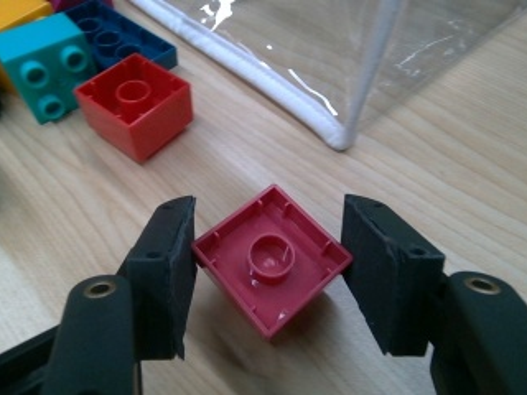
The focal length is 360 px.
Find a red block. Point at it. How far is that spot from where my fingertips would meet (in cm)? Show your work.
Where the fingertips would meet: pixel (268, 218), depth ≈ 11.2 cm
Red block: pixel (134, 99), depth ≈ 14.2 cm
Ahead = object depth − fingertip depth = 14.2 − 11.2 = 3.0 cm
Right of the fingertips ≈ -5.1 cm
Down from the fingertips ≈ -4.6 cm
Straight-line distance = √(ahead² + right² + down²) = √(3.0² + (-5.1)² + (-4.6)²) = 7.5 cm
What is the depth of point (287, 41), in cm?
19.3
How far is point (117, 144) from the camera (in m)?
0.14
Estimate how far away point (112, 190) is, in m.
0.14
